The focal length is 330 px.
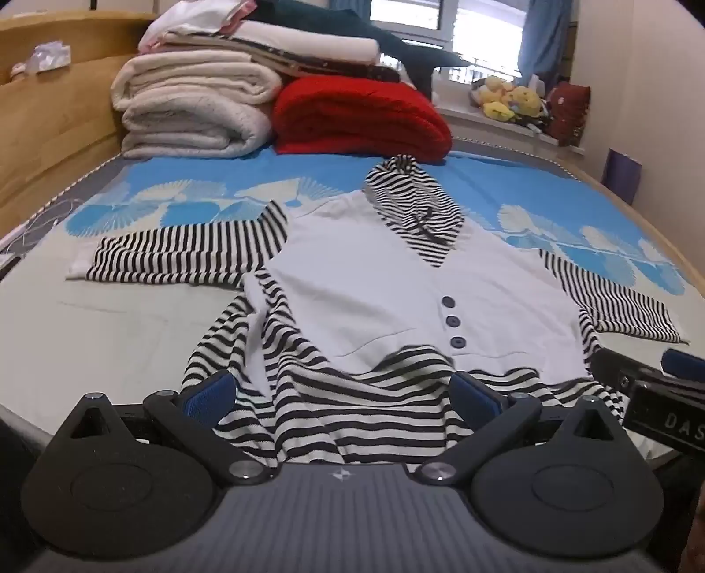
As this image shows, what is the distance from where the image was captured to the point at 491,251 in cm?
57.3

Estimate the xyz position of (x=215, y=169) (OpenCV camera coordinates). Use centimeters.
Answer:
(-37.4, -36.0, 83.6)

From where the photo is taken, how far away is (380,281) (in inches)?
18.36

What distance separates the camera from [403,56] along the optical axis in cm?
94.0

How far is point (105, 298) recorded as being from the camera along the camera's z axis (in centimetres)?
40.6

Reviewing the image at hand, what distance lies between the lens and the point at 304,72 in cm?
89.6

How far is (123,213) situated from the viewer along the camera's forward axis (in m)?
0.611

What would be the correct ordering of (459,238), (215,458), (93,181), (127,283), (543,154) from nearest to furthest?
(215,458), (127,283), (459,238), (93,181), (543,154)

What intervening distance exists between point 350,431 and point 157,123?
3.653ft

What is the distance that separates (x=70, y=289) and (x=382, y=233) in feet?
1.870

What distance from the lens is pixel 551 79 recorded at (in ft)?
4.860

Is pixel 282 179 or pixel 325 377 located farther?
pixel 282 179

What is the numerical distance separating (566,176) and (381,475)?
1.665 metres

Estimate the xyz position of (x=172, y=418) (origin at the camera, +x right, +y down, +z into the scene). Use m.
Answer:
(-0.047, 0.033, 0.075)

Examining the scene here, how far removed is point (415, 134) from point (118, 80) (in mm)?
1071

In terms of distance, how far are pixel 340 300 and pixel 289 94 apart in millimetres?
787

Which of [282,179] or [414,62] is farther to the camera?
[414,62]

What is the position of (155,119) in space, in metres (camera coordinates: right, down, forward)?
(-0.641, -0.591, 0.847)

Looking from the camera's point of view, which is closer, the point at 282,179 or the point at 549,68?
the point at 282,179

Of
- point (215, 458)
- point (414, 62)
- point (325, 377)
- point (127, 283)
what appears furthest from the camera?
point (414, 62)

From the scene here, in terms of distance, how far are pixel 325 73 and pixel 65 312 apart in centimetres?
99.5

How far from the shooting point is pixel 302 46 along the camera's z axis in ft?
2.738

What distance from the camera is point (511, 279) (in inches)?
20.40
